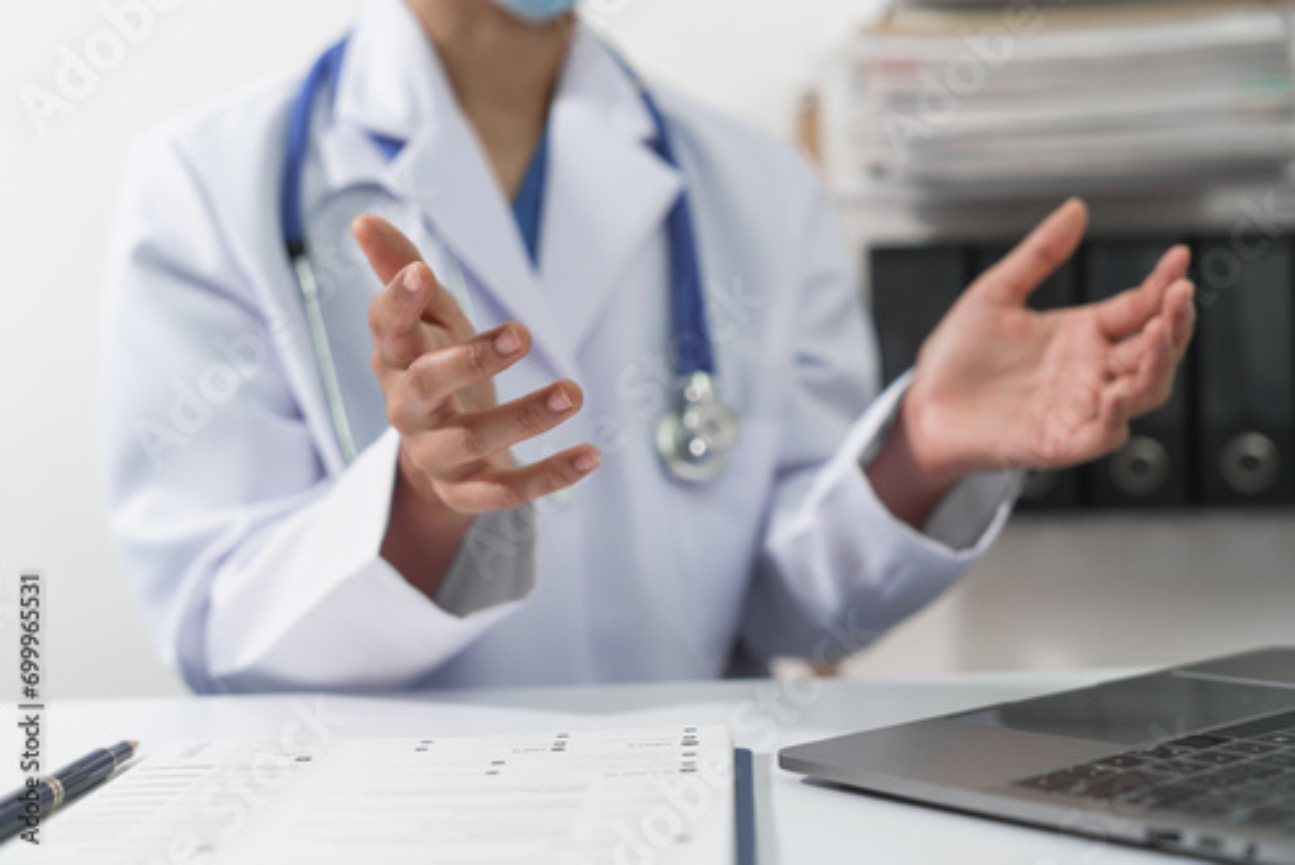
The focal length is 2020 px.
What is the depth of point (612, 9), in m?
1.767
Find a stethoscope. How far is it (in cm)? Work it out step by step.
Pixel: (690, 343)
Opposite edges: (286, 182), (736, 415)
Apparent size = √((736 − 286)² + (415 − 182)²) = 507 px
Real size ≈ 34.4 cm
Distance from the camera = focal length × real size / apparent size = 2020 × 34.4 / 507 = 137.1 cm
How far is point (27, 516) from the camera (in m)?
1.796
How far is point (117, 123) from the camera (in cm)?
180.7
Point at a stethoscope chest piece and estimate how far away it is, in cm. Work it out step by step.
Pixel: (698, 433)
Opposite edges: (692, 483), (705, 374)
Apparent size = √((705 − 692)² + (483 − 374)²) = 110 px
Real size ≈ 7.4 cm
Distance from the camera = focal length × real size / apparent size = 2020 × 7.4 / 110 = 135.9 cm
